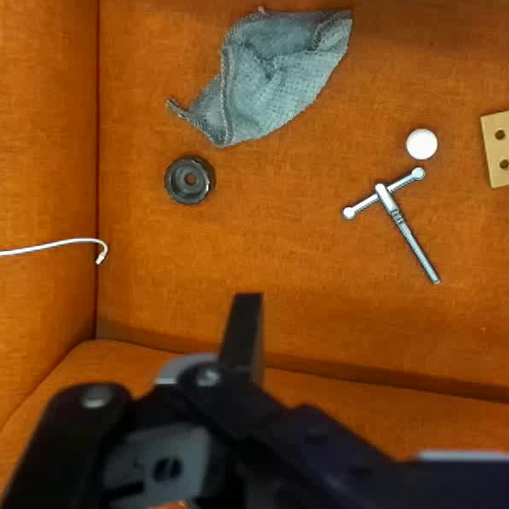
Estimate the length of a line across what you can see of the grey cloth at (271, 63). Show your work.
Physical size ≈ 20.1 cm
Edge pixels: (208, 138), (316, 12)
Size in the image = sqrt((316 - 208)^2 + (138 - 12)^2) = 166 px
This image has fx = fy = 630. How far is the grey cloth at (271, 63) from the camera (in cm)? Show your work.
Distance = focal length * physical size / size in the image = 630 * 20.1 / 166 = 76.3 cm
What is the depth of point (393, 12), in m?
0.758
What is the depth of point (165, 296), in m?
0.843
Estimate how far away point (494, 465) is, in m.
0.096
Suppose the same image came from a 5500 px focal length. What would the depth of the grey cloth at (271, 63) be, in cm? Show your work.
Distance = focal length * physical size / size in the image = 5500 * 20.1 / 166 = 666.0 cm
